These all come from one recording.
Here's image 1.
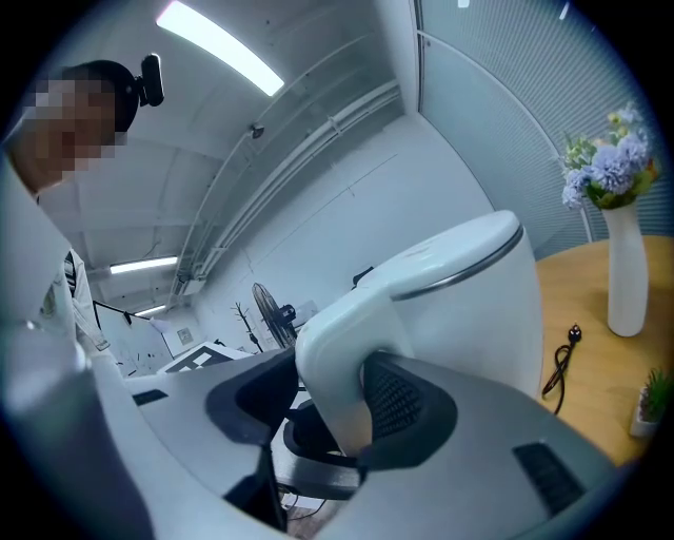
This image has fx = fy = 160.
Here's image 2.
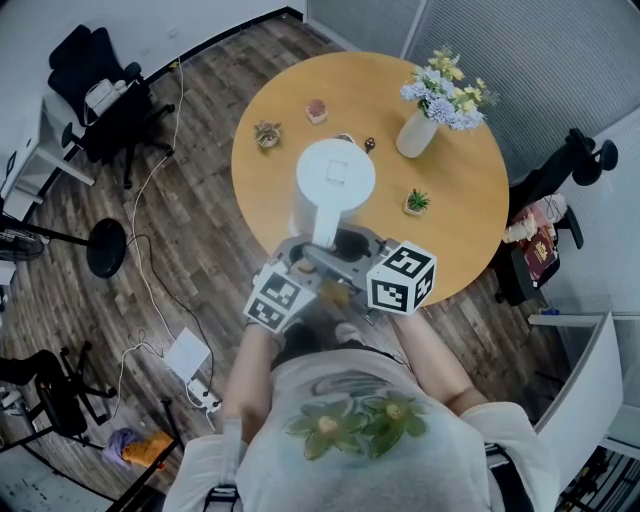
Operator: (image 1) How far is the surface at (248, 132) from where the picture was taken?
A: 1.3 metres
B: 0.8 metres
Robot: A
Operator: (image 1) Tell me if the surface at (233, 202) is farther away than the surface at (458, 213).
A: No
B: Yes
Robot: B
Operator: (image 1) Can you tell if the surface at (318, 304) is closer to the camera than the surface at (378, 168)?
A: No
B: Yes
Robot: A
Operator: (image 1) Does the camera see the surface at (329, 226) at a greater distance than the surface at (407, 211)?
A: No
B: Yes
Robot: B
